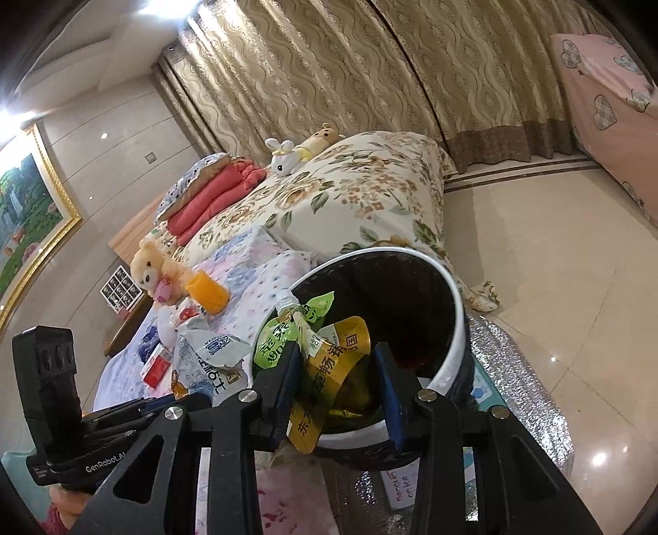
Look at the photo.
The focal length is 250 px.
Operator: Depth estimate for the silver mat at pixel column 531, row 395, please. No need to be exact. Reply in plain English.
Robot: The camera is separated from the silver mat at pixel column 531, row 395 by 30 centimeters.
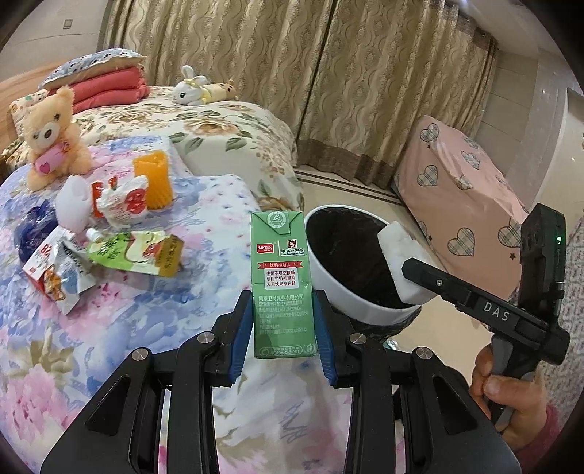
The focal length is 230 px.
Operator: Depth estimate for the toy rabbit at pixel column 190, row 89, please. No need to be exact. Reply in plain English.
Robot: The camera is separated from the toy rabbit at pixel column 190, row 89 by 78 centimeters.
